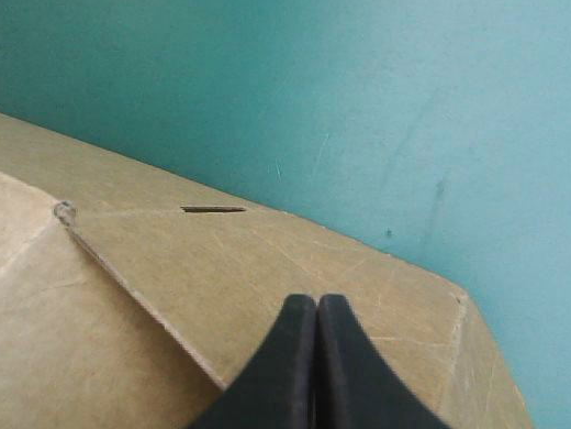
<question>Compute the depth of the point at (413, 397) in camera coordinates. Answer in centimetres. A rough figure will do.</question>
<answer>8 centimetres</answer>
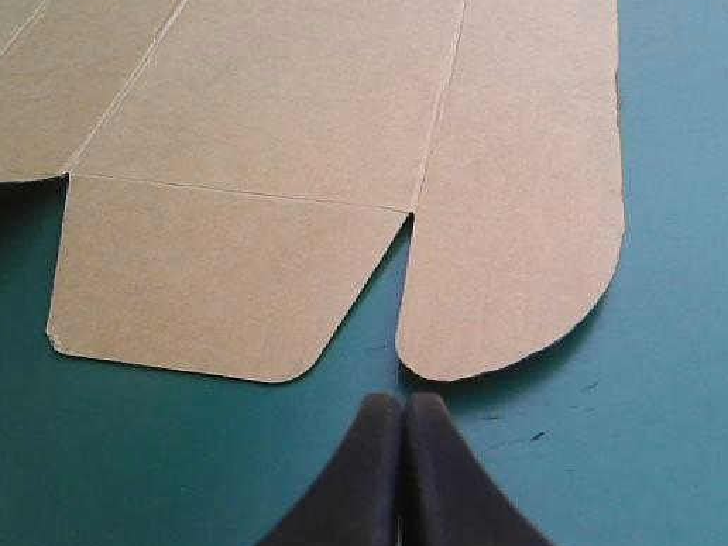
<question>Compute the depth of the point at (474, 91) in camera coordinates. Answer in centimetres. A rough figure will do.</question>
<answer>38 centimetres</answer>
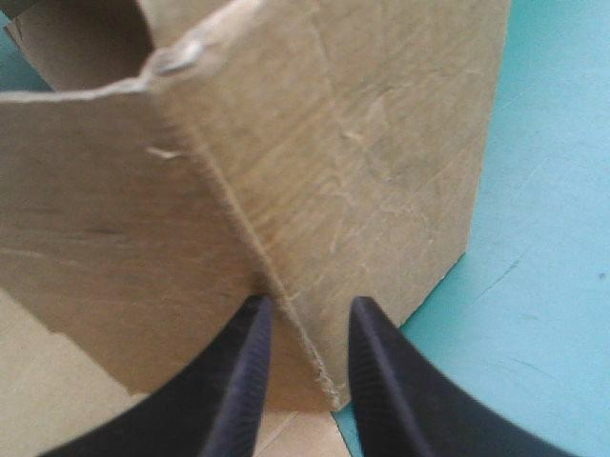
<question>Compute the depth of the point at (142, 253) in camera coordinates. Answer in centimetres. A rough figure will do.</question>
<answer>12 centimetres</answer>
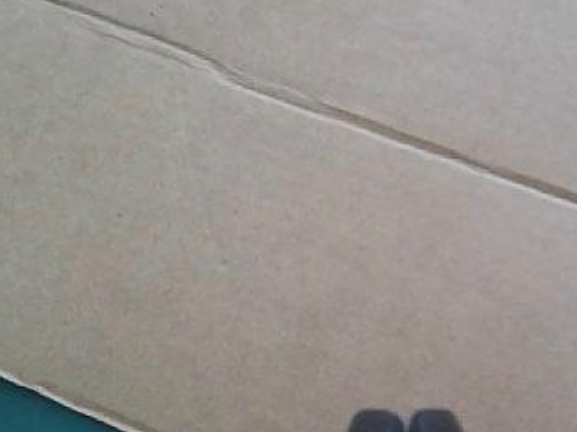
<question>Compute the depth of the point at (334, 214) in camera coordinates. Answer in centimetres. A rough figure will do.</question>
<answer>25 centimetres</answer>
